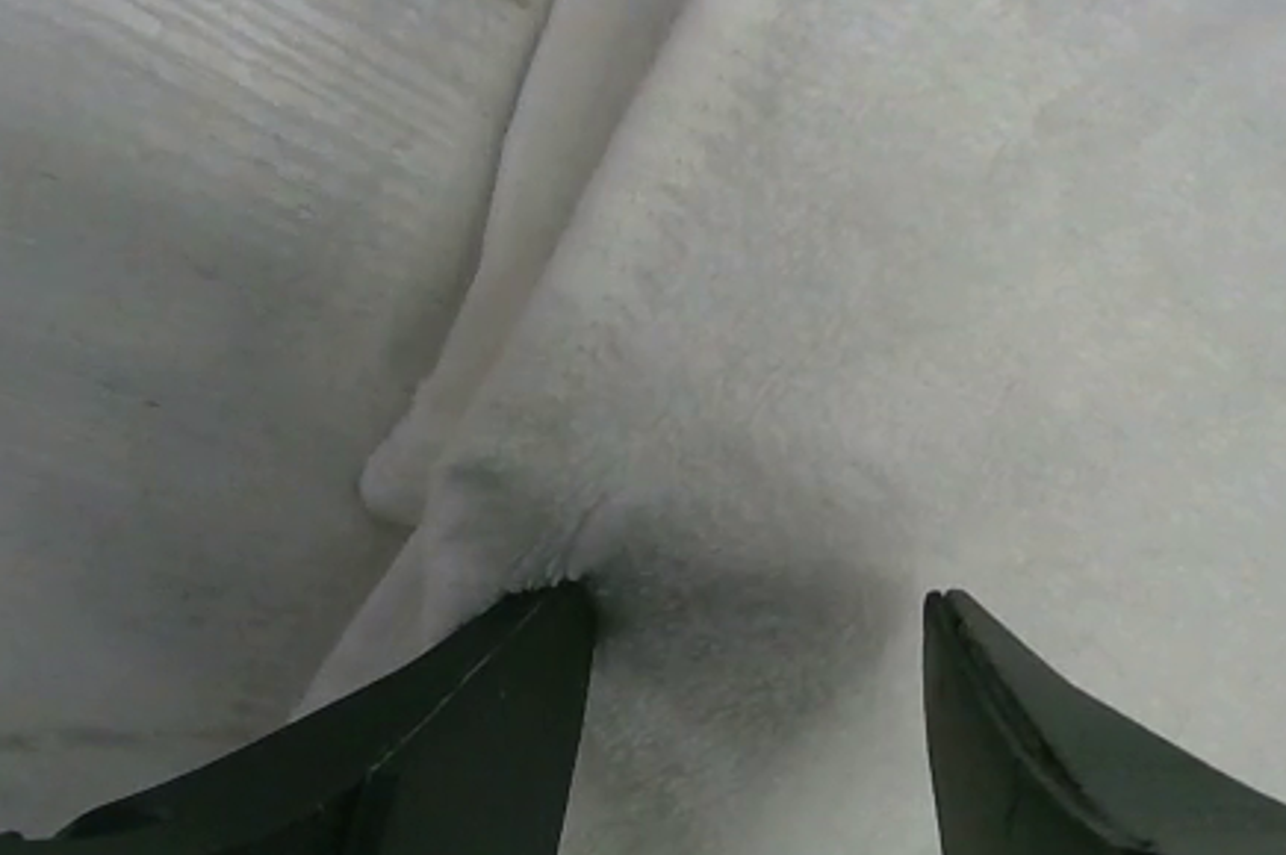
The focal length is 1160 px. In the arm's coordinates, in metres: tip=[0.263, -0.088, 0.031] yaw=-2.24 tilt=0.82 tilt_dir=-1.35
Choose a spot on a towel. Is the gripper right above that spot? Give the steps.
Towel: at (1110, 225)
Where the gripper would land: (687, 571)
Offset right in the picture ≈ 0.081 m
Offset up in the picture ≈ 0.045 m
Picture right, in the arm's axes = (cos(yaw), sin(yaw)) = (cos(-2.24), sin(-2.24)) = (-0.620, -0.784)
Picture up, in the arm's axes = (-sin(yaw), cos(yaw)) = (0.784, -0.620)
Move = offset right × picture right + offset up × picture up = 0.081 × (-0.620, -0.784) + 0.045 × (0.784, -0.620) = (-0.015, -0.091) m
New position = tip + move = (0.263, -0.088) + (-0.015, -0.091) = (0.248, -0.179) m
Length of the move = √((-0.015)² + (-0.091)²) = 0.092 m
Lined up (within 0.02 m)? 0.092 ≥ 0.02, so no
